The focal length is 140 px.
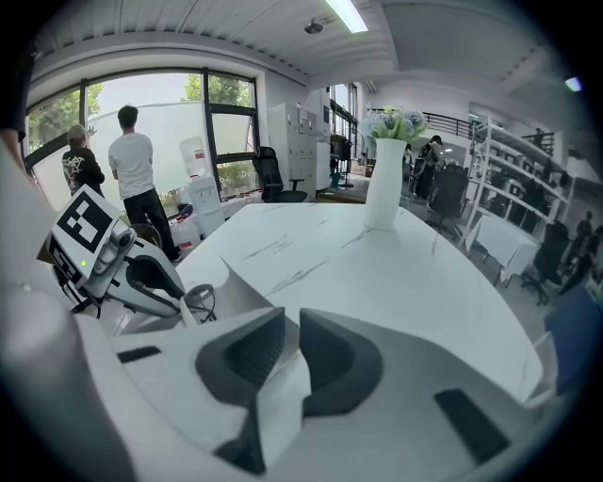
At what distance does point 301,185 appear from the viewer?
2591mm

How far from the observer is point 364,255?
274 millimetres

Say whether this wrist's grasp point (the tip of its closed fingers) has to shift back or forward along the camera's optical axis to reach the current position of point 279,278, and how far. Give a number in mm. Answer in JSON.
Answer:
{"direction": "forward", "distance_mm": 127}

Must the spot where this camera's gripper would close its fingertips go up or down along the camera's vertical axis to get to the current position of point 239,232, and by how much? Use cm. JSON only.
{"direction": "up", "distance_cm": 7.3}

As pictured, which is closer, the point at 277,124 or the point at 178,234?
the point at 178,234

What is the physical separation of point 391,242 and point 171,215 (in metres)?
2.61

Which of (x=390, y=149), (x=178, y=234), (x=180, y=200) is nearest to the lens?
(x=390, y=149)

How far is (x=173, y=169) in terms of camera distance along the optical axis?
1527 millimetres

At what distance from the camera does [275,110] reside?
1.81 meters

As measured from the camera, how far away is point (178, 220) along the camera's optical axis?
4.303 feet

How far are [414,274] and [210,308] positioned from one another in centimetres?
34.4

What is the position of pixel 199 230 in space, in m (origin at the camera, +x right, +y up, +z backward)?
(-1.260, 0.128, -1.658)

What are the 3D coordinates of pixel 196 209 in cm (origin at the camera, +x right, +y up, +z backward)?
(-119.3, 36.9, -149.6)

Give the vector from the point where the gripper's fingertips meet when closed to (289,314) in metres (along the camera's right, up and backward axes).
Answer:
(0.000, -0.046, -0.068)

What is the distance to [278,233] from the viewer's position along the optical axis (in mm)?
368

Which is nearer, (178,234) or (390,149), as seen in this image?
(390,149)

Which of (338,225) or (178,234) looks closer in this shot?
(338,225)

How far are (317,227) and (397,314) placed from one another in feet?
0.94

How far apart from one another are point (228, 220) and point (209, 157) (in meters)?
2.07

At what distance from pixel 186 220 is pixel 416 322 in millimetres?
1906

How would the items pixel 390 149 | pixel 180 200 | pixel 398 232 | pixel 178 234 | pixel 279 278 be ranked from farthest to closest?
pixel 180 200
pixel 178 234
pixel 398 232
pixel 390 149
pixel 279 278

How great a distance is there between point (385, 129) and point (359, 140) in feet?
22.29

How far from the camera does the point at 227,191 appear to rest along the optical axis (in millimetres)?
2330

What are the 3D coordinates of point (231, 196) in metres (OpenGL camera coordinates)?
(-1.156, 0.792, -2.384)

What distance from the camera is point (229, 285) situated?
0.21 metres

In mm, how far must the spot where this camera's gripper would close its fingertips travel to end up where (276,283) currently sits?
120

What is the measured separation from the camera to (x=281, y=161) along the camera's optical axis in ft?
7.28
